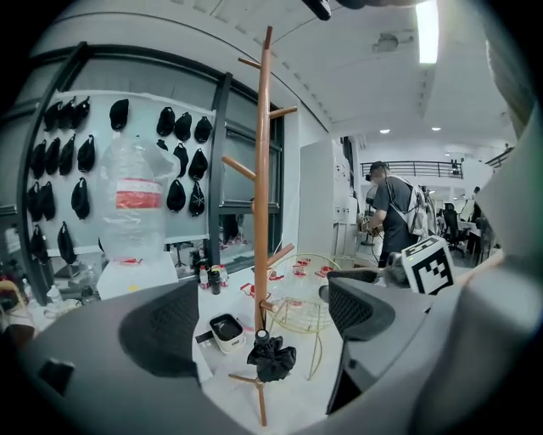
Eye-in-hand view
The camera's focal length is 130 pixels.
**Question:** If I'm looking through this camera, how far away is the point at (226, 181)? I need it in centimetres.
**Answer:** 115.0 cm

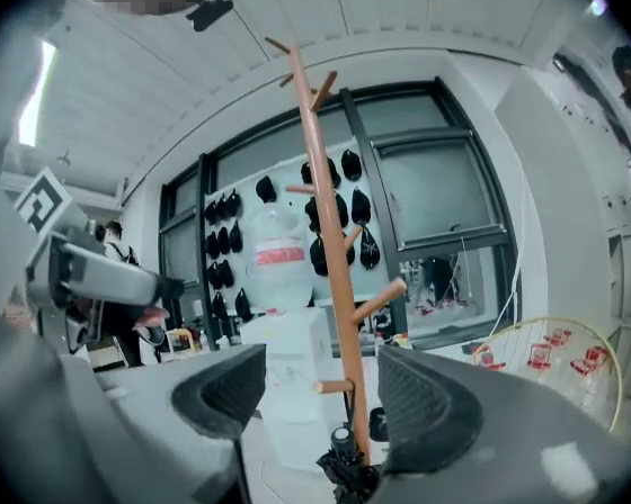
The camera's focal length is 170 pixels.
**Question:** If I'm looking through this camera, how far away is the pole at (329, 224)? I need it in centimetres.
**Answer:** 25.1 cm

